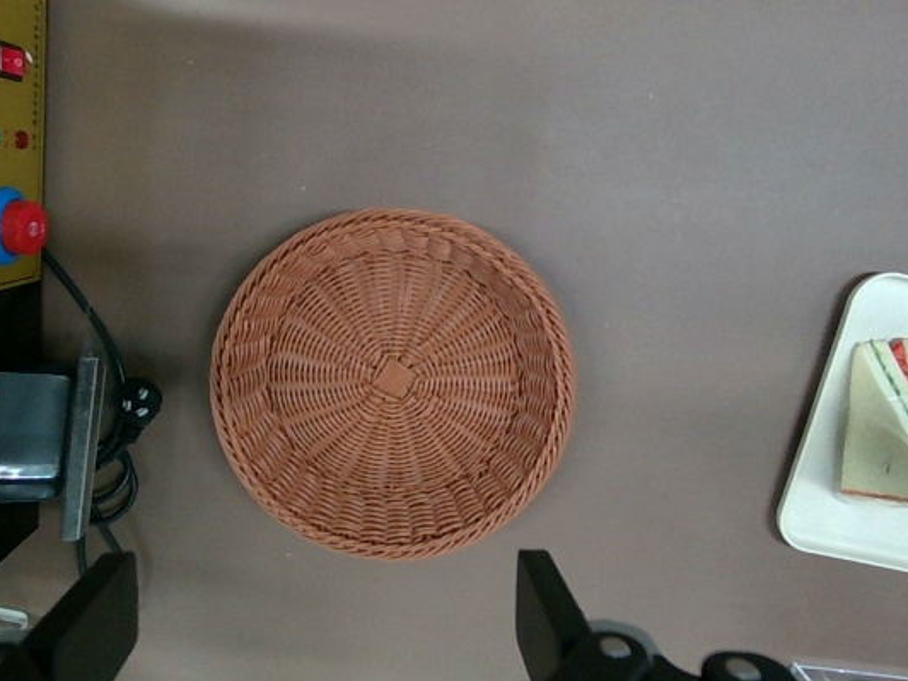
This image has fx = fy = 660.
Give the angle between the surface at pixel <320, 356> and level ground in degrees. 2°
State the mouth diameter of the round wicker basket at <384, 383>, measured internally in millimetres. 271 mm
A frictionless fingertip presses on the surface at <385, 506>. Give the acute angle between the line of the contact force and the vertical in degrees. 39°
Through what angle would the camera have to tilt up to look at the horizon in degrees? 76°
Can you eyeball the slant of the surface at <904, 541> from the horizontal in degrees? 1°
